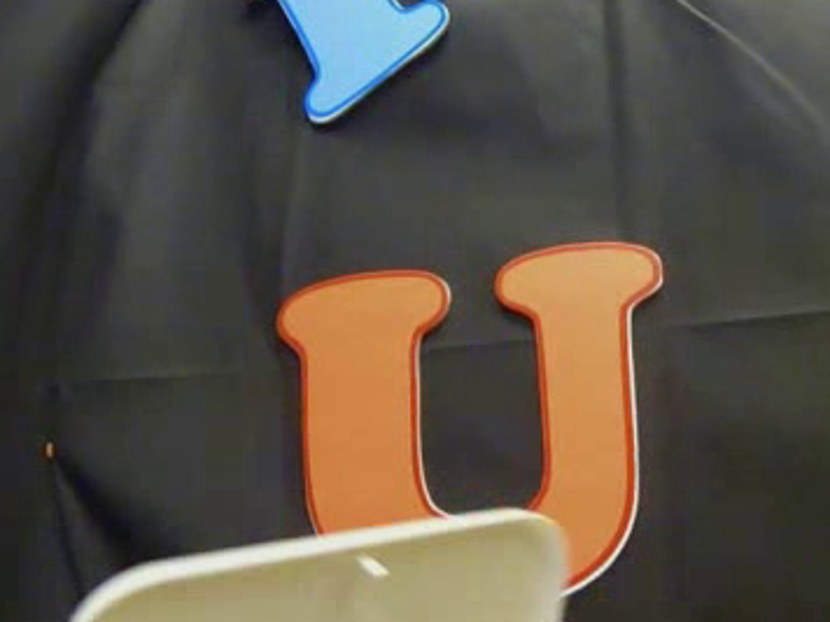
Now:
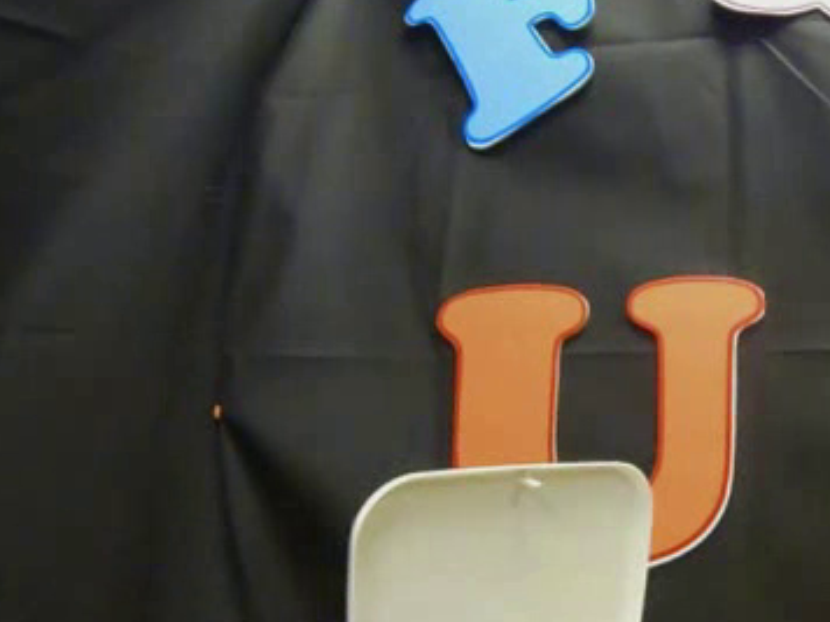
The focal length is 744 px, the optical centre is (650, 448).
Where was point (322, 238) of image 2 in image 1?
[152, 239]
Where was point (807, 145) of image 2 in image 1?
[701, 83]
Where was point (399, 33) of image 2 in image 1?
[241, 9]
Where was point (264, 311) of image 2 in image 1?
[93, 328]
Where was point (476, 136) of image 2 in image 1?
[318, 108]
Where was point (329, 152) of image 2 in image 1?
[161, 142]
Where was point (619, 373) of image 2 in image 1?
[492, 369]
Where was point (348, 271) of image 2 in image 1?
[179, 274]
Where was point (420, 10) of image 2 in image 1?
out of view
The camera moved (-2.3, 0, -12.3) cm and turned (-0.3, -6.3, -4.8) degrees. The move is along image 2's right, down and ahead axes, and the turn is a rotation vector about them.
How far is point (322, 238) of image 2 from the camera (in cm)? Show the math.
Match in image 1: (152, 239)
Lens distortion: too large to triangulate
Depth ≈ 71.2 cm
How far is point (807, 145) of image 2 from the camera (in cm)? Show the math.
Match in image 1: (701, 83)
Lens distortion: too large to triangulate
Depth ≈ 62.5 cm
